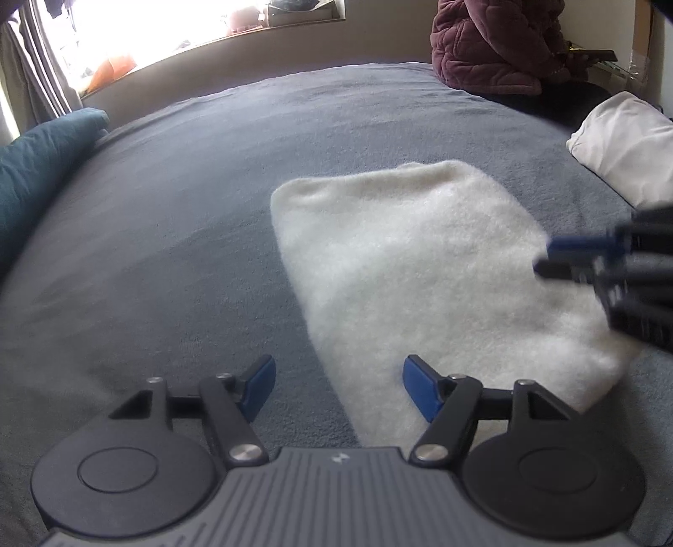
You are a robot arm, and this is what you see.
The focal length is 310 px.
How much depth separates pixel 318,406 from pixel 186,282? Answer in centimetres. Roughly is fine. Digits only.

8

So how far away from us is pixel 423,301 in this picture? Answer in centimetres. Roughly is fine. Digits only.

20

What's the depth of pixel 345,374 in this frame? Answer in centimetres. Roughly is fine. Digits only.

18

